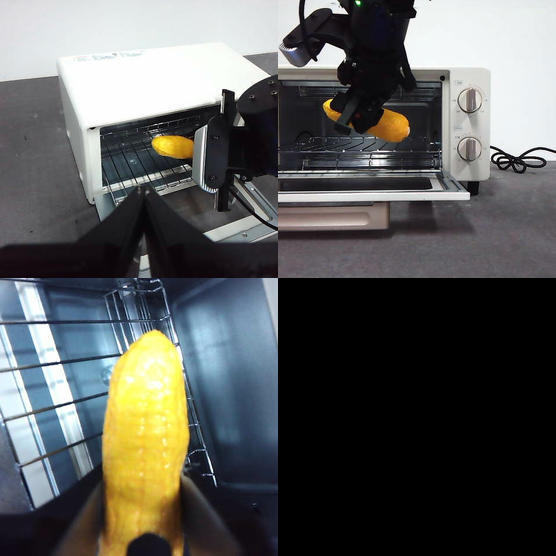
Q1. Tell me which of the corn at (143, 446) and point (90, 344) is more distant from the lens. Answer in a sentence.
A1. Point (90, 344) is further.

Q2. how far is the corn at (143, 446) from point (185, 382) in real life
Report lengths in centimeters. Answer in a sentence.
A2. I'd say 21.3cm.

Q3. Which one's further back, point (247, 335) or point (141, 494)? Answer in a sentence.
A3. Point (247, 335) lies farther out.

Q4. Could you estimate how far point (114, 547) is from the camera? Report lengths in centimeters. Tell me briefly.
A4. 10.1cm or so.

Q5. Need the farther of point (6, 450) and point (185, 382) from the camera. Answer in a sentence.
A5. It's point (185, 382).

Q6. Determine the distance from point (247, 335) to point (114, 547). Report lengths in centimeters. Tell me briefly.
A6. About 24.1cm apart.

